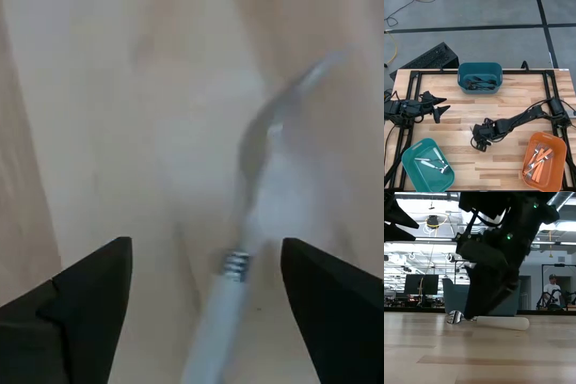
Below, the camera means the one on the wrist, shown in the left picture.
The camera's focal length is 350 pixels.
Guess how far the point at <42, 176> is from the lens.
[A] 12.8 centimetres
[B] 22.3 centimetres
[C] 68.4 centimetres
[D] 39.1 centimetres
A
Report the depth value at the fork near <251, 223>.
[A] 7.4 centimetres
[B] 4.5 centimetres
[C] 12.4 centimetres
C
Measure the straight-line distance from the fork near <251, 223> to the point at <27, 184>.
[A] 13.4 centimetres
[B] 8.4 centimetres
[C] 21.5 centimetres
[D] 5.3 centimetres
B
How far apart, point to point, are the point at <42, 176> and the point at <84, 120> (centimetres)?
2.7 centimetres.
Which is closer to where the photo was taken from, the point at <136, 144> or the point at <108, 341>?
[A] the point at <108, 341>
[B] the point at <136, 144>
A
